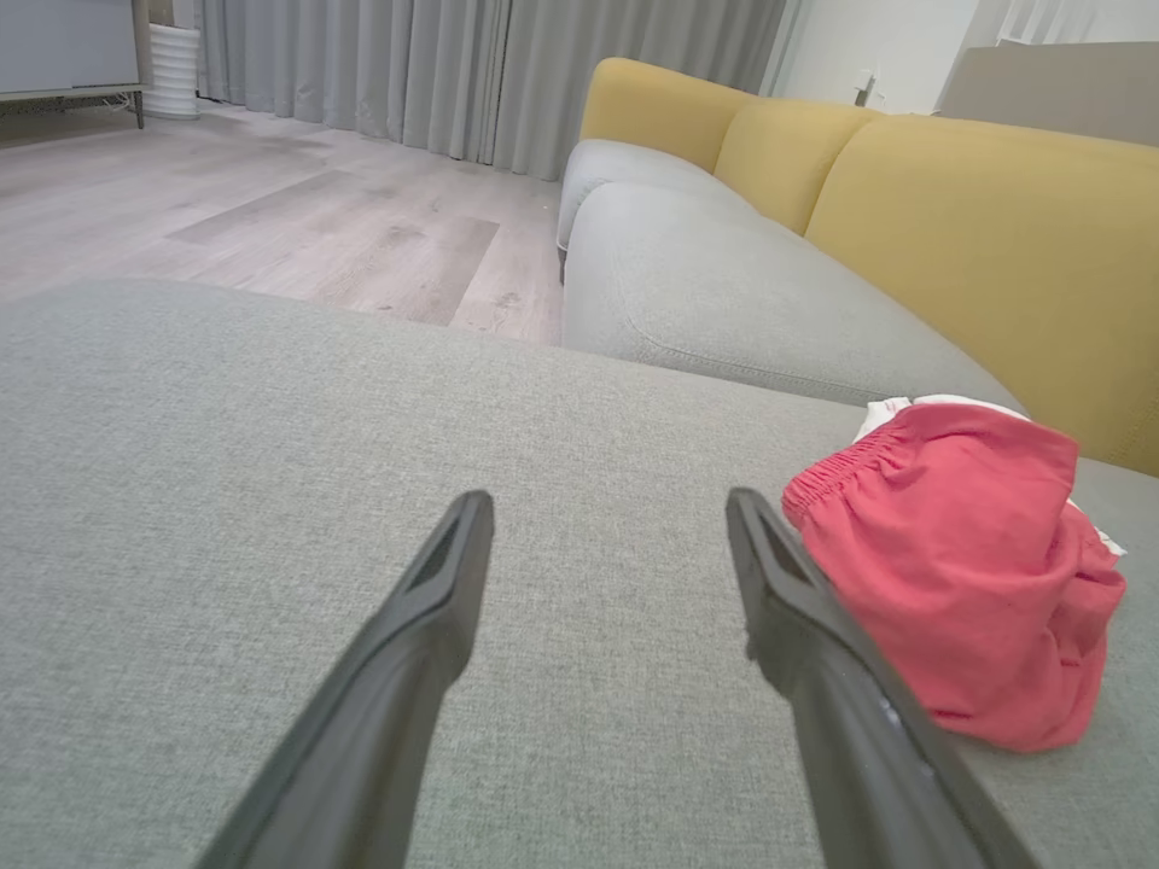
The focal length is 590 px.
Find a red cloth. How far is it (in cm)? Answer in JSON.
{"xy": [968, 563], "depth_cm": 20.8}
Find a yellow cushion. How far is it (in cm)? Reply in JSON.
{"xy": [1145, 275], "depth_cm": 67.4}
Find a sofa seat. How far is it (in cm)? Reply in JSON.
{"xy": [705, 293], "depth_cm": 72.4}
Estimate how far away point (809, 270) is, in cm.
96.5
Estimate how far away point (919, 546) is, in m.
0.212
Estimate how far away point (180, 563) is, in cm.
20.1
